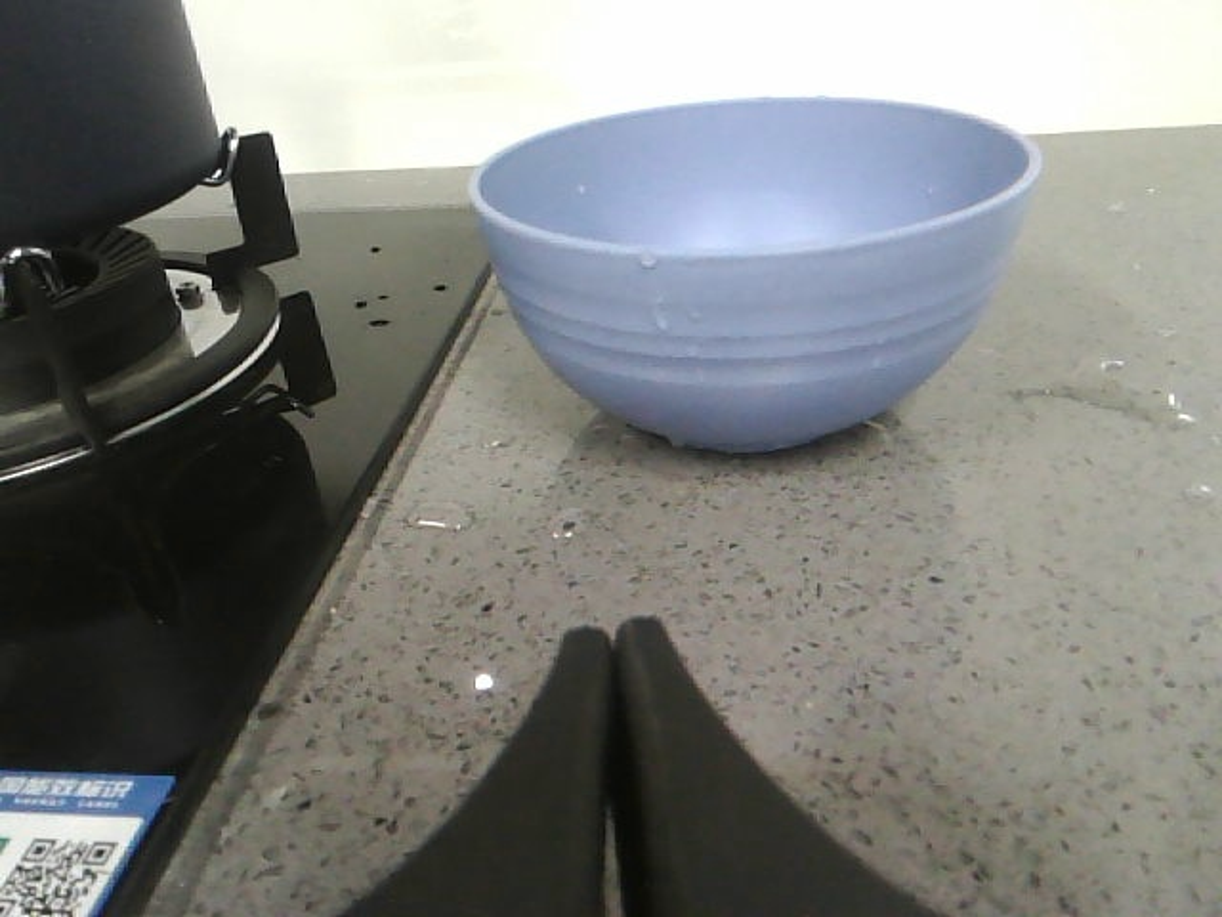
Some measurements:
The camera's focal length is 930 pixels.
(1) To pick up the blue bowl, how wide is it across? Reply in plain English.
Solution: The span of the blue bowl from edge to edge is 4.7 inches.
(2) What depth would a depth sensor at the camera report for the blue bowl? Reply in plain English.
Solution: The camera sees the blue bowl at a depth of 7.5 inches.
(3) Could you estimate how far the counter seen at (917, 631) is from the camera? Reply in plain English.
Solution: Judging by eye, the counter is 7.8 inches from the camera.
